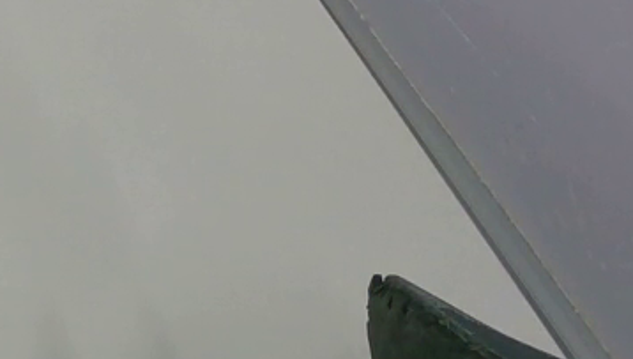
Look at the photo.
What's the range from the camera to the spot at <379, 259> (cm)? The camera is 32 cm from the spot at <379, 259>.
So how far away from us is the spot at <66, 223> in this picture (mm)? I'd say 276 mm.
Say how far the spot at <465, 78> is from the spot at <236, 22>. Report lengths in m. ~0.13 m
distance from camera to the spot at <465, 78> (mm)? I'd say 442 mm.
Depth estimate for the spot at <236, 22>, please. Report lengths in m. 0.40 m, roughly.
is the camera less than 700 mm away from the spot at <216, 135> yep
